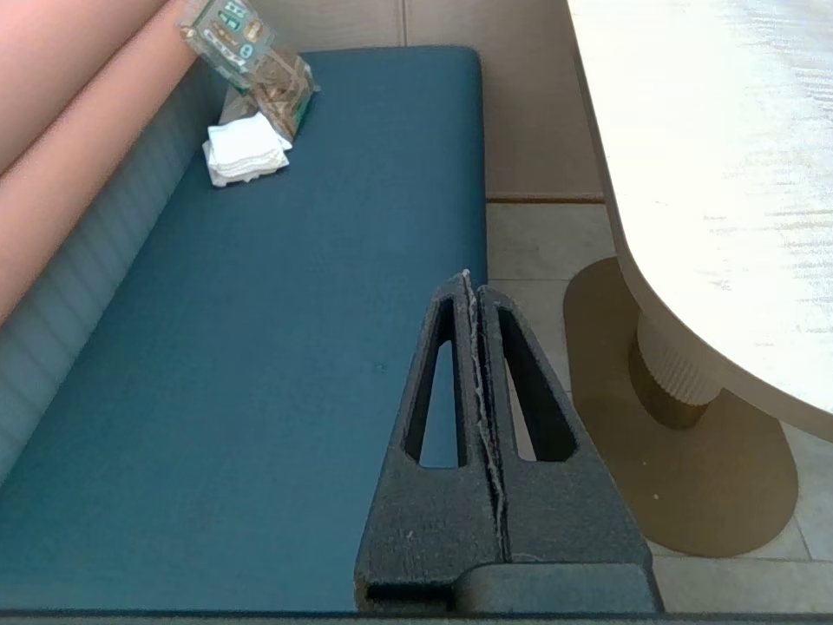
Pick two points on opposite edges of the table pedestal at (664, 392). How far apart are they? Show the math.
Actual span ≈ 76.4 cm
Endpoints: (594, 264), (750, 549)
Apparent span = √((750 − 594)² + (549 − 264)²) = 325 px
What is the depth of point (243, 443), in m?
0.676
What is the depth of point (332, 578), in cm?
56.1
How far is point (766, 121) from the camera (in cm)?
48.2
